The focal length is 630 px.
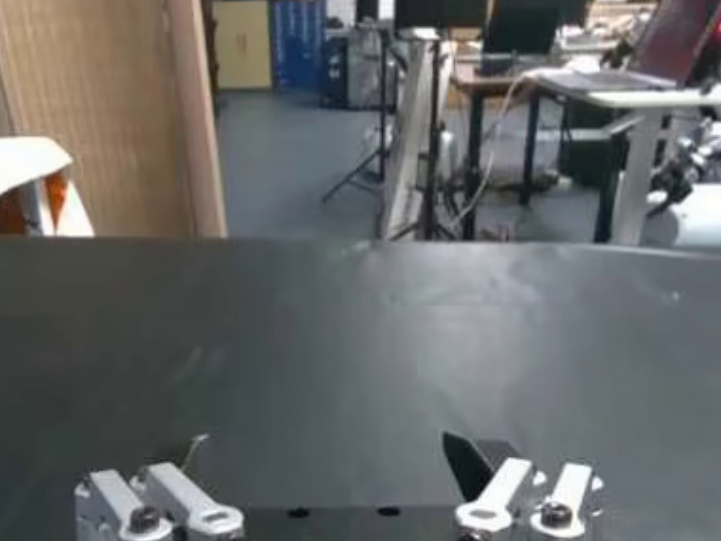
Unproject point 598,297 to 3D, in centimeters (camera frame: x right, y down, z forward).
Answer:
(19.0, 2.2, 52.2)

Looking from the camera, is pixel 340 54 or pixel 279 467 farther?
pixel 340 54

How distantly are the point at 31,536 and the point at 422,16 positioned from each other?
2.065 meters

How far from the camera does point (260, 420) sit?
1.216ft

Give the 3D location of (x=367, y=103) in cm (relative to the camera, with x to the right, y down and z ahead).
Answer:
(4.5, -154.9, 594.2)

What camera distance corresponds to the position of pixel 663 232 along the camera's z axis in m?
2.685

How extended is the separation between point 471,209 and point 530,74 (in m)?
0.519

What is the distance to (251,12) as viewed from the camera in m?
6.335

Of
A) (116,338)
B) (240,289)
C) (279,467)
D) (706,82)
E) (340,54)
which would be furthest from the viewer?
(340,54)

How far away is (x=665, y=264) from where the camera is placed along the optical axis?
0.577 meters

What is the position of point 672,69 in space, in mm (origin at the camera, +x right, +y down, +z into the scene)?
(734, -474, 1576)

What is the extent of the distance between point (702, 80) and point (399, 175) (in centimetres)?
122.9

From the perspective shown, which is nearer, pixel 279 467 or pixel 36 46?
pixel 279 467

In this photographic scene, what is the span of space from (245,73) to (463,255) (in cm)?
644.2

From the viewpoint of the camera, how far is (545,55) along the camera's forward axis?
292.6 centimetres

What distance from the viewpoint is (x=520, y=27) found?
3.009m

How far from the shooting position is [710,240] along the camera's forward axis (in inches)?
104.62

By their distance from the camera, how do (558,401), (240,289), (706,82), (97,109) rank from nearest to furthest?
(558,401) < (240,289) < (706,82) < (97,109)

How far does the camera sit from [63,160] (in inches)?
47.60

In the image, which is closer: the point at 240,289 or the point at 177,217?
the point at 240,289

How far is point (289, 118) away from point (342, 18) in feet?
4.513

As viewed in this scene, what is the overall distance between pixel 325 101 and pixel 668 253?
19.432 feet

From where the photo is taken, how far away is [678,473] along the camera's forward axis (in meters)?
0.334
